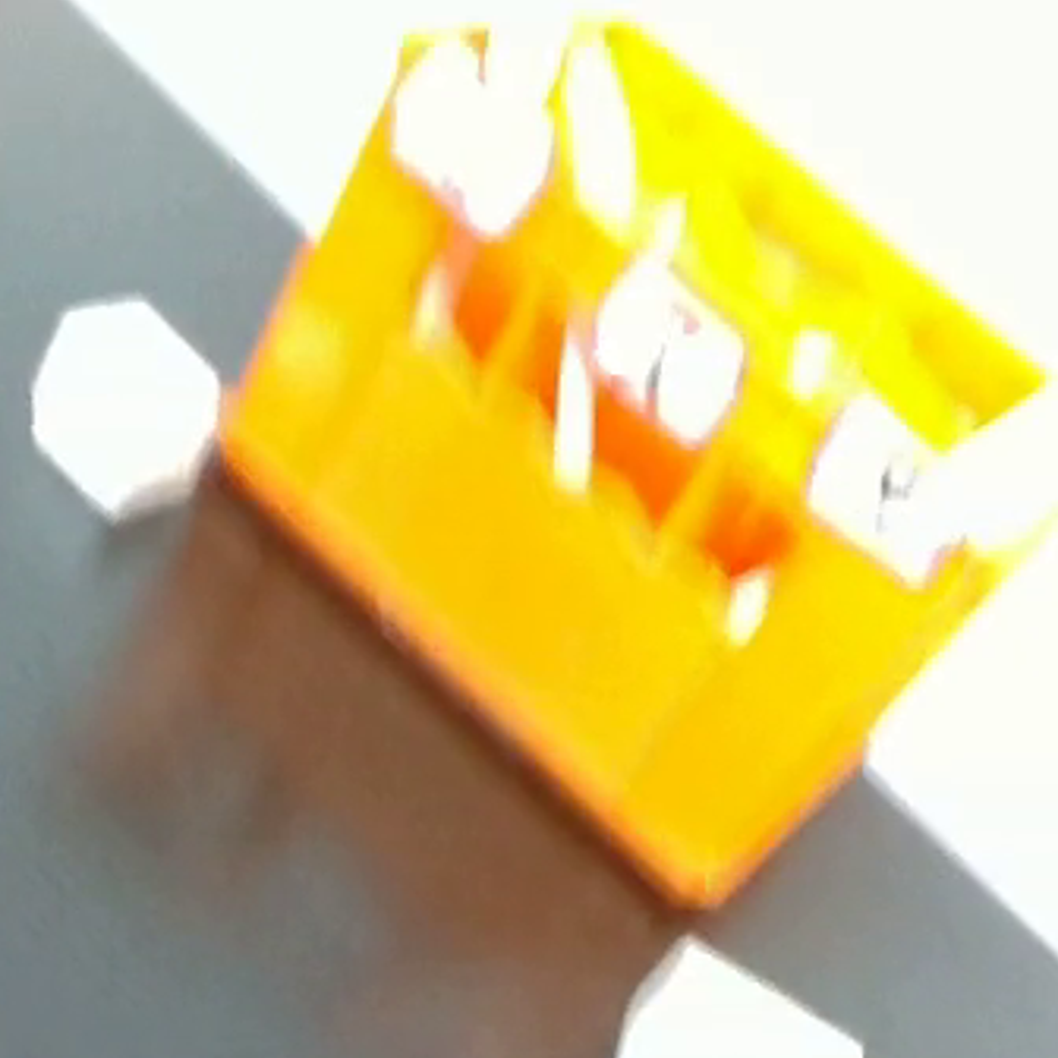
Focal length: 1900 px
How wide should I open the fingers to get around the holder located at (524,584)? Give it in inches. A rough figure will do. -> 8 in.
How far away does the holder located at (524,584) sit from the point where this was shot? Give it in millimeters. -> 531 mm.
